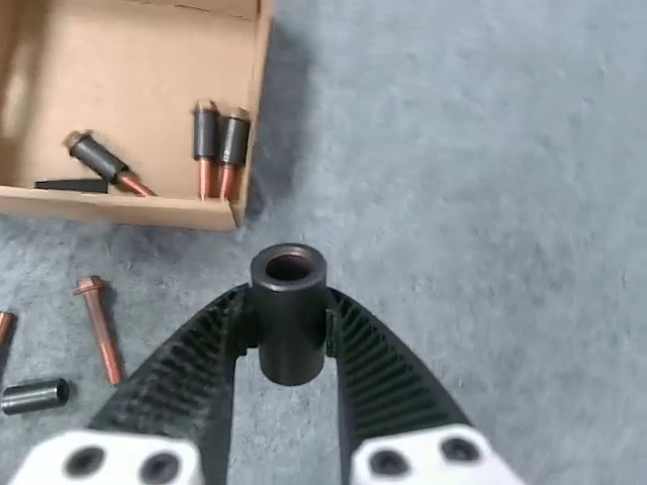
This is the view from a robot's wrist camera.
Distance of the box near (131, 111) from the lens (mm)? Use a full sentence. From the lens, the box near (131, 111) is about 347 millimetres away.
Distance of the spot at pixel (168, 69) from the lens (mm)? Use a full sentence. From the lens, the spot at pixel (168, 69) is about 355 millimetres away.
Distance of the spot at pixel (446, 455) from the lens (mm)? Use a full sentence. From the lens, the spot at pixel (446, 455) is about 79 millimetres away.
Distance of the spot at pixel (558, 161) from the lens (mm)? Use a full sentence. From the lens, the spot at pixel (558, 161) is about 360 millimetres away.
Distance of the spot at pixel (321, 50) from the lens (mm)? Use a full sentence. From the lens, the spot at pixel (321, 50) is about 367 millimetres away.
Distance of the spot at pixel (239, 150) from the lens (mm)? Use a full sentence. From the lens, the spot at pixel (239, 150) is about 330 millimetres away.
